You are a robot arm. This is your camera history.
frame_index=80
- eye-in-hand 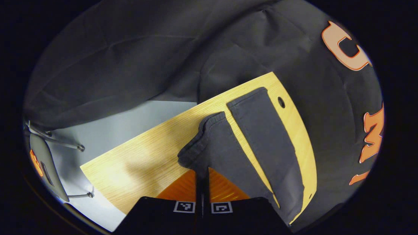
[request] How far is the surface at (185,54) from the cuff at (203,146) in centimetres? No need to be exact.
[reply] about 54 cm
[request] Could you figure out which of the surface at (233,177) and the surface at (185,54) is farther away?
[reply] the surface at (185,54)
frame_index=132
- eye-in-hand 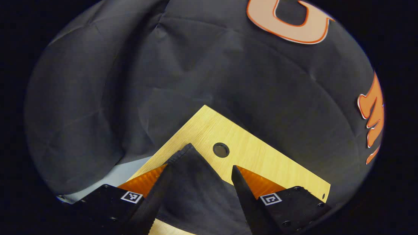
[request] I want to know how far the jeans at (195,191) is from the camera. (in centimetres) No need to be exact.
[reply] about 24 cm
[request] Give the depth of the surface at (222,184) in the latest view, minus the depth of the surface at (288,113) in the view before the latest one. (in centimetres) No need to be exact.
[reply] -14 cm
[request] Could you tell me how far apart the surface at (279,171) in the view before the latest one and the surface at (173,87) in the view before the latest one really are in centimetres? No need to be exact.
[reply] about 81 cm
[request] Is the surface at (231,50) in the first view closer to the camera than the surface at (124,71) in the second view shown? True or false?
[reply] false
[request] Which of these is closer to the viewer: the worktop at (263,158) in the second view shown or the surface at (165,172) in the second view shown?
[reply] the surface at (165,172) in the second view shown
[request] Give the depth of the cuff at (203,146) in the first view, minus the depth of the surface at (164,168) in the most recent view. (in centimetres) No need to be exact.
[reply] 6 cm
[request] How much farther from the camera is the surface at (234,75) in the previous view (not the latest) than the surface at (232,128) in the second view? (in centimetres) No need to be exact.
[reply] 25 cm
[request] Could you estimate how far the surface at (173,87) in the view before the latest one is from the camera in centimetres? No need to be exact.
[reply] about 79 cm
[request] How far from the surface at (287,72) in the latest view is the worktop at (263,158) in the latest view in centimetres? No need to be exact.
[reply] about 33 cm
